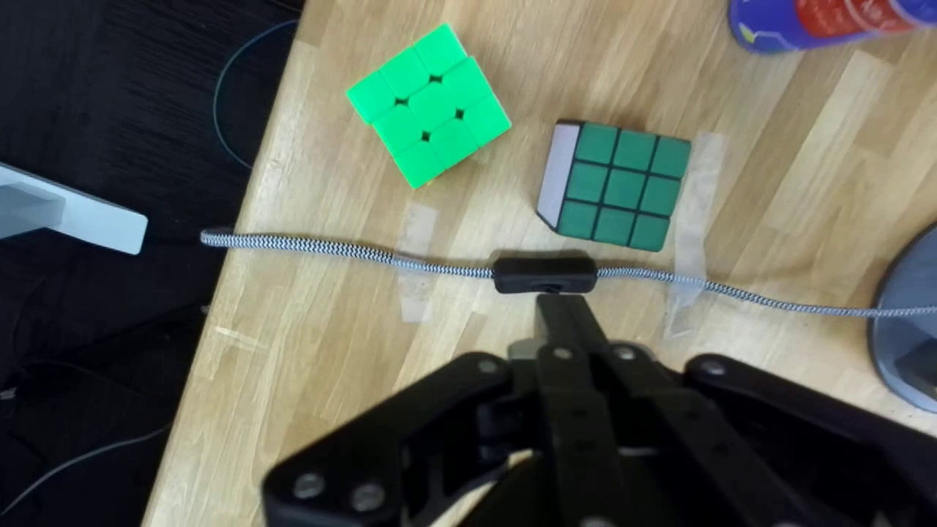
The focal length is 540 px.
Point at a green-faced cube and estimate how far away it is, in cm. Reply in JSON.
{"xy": [424, 99], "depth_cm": 24.3}
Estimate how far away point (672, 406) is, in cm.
10.0
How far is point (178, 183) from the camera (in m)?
1.000
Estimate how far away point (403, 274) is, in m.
0.322
